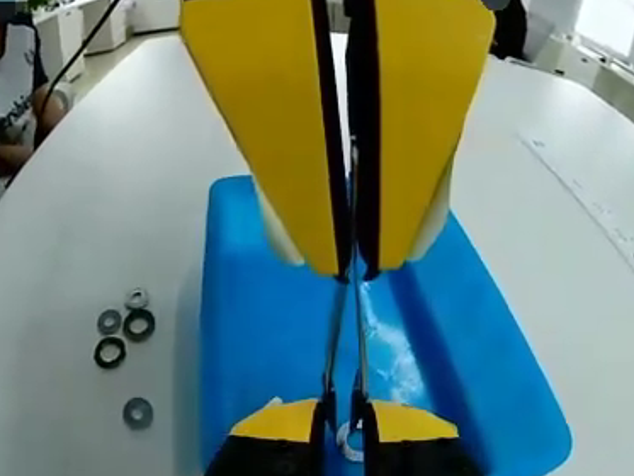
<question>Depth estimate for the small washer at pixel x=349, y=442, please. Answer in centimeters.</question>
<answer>~13.5 centimeters</answer>
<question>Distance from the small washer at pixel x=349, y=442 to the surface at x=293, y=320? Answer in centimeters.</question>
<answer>~6.9 centimeters</answer>
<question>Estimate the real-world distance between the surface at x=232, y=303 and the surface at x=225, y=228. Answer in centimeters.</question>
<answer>~3.9 centimeters</answer>
